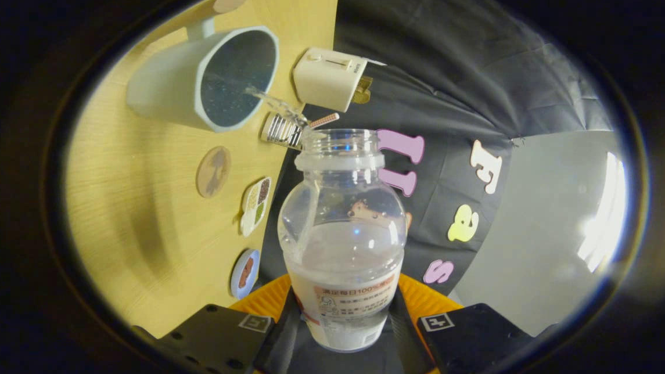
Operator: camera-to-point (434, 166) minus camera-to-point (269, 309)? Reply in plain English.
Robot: Point (434, 166) is 80.0 centimeters farther back.
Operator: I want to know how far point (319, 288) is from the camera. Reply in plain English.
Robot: 7.8 centimeters, roughly.
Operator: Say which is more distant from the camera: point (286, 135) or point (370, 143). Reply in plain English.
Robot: Point (286, 135).
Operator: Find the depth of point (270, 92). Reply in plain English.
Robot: 33.5 centimeters.
